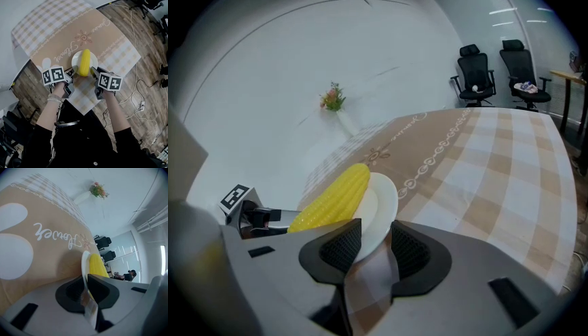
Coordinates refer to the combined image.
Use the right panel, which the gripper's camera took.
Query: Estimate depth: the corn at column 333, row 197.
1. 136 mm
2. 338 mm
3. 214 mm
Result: 1. 136 mm
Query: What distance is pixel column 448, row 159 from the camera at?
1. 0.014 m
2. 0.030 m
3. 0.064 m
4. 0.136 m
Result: 4. 0.136 m
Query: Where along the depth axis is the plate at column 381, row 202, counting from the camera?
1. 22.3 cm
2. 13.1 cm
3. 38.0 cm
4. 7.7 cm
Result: 2. 13.1 cm
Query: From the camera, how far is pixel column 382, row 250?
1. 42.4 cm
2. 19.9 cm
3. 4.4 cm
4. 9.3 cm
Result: 4. 9.3 cm
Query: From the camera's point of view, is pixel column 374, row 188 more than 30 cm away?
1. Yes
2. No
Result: 2. No
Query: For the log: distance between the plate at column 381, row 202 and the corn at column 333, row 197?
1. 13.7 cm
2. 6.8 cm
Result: 2. 6.8 cm
